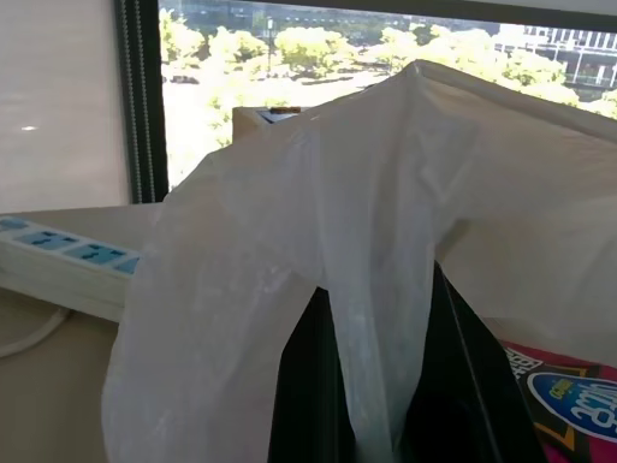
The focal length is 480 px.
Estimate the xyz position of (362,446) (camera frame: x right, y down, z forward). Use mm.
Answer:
(7, 27, 59)

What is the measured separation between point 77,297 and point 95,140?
1.272 ft

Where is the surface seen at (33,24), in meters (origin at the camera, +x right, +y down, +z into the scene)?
(-0.340, -0.256, 0.587)

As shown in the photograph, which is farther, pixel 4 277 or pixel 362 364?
pixel 4 277

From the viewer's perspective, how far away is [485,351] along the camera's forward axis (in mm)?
61

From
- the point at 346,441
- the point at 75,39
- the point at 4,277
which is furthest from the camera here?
the point at 75,39

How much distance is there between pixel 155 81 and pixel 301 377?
68.9 cm

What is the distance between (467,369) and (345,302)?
0.058 ft

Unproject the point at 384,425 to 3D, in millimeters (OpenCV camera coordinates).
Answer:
(10, 24, 59)

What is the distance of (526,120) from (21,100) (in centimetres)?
65.9

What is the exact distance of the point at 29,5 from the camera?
0.578m

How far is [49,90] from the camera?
0.620m

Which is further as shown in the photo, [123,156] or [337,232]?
[123,156]

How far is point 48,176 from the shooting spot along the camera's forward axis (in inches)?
25.72

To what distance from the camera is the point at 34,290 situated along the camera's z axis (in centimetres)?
35.4

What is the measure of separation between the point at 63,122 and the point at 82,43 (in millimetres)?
106

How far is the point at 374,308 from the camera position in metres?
0.065

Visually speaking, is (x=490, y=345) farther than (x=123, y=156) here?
No

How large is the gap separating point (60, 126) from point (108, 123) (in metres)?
0.060

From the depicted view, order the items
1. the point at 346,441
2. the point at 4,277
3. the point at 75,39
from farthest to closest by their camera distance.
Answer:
the point at 75,39 → the point at 4,277 → the point at 346,441

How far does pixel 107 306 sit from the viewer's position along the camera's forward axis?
1.104ft

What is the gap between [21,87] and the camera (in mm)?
606

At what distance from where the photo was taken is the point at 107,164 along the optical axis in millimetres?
682
